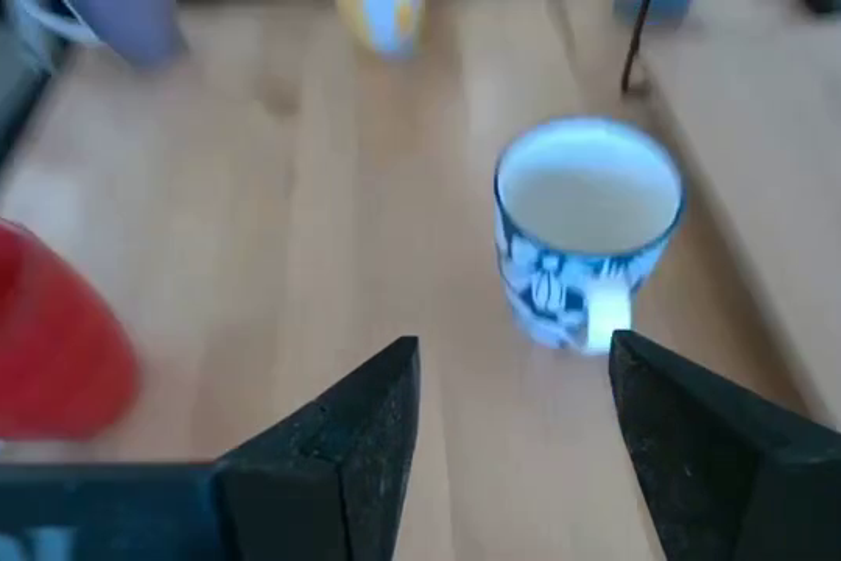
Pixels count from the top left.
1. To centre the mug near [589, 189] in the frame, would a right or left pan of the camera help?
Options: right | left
right
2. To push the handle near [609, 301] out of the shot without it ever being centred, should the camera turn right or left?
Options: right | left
left
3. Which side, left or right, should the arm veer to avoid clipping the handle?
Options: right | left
left
